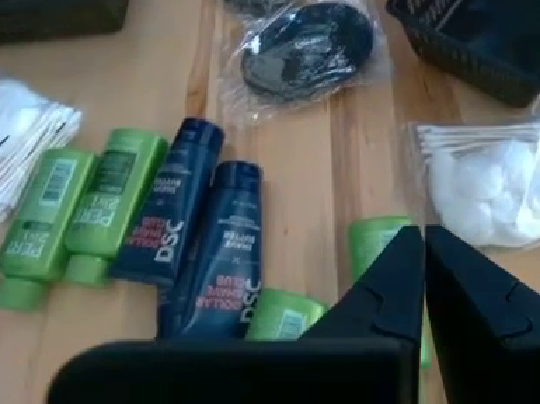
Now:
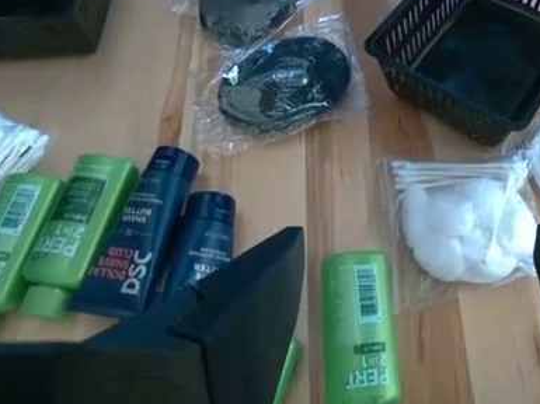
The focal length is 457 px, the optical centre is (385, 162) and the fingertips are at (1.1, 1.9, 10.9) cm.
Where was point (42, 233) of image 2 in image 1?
[80, 205]
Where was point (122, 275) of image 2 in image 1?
[156, 244]
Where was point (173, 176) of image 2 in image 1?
[200, 147]
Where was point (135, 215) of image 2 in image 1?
[165, 186]
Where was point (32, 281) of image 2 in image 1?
[74, 250]
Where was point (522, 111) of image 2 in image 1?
out of view
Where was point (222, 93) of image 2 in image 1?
[245, 63]
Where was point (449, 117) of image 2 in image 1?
[475, 78]
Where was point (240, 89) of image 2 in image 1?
[263, 58]
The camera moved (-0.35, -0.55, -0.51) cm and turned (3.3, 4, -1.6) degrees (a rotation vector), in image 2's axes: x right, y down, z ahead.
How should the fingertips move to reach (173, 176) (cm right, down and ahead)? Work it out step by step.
Match in image 1: (200, 147)
Lens distortion: small, but there's too little parallax to triangulate reliably
Depth by eye ≈ 27.4 cm
Right of the camera = (x - centre x) · depth / focal length = (173 - 385) · 27.4 / 457 = -12.7 cm
Down from the camera = (y - centre y) · depth / focal length = (176 - 162) · 27.4 / 457 = 0.8 cm
Offset = (right, down, depth) - fingertips = (-12.7, 0.8, 27.4) - (1.1, 1.9, 10.9) = (-13.8, -1.1, 16.5) cm
Would closing now pinch that exact spot? no
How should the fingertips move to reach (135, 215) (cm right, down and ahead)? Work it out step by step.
Match in image 1: (165, 186)
Lens distortion: small, but there's too little parallax to triangulate reliably
Depth by eye ≈ 26.1 cm
Right of the camera = (x - centre x) · depth / focal length = (135 - 385) · 26.1 / 457 = -14.3 cm
Down from the camera = (y - centre y) · depth / focal length = (215 - 162) · 26.1 / 457 = 3.0 cm
Offset = (right, down, depth) - fingertips = (-14.3, 3.0, 26.1) - (1.1, 1.9, 10.9) = (-15.4, 1.1, 15.2) cm
Would closing now pinch that exact spot? no
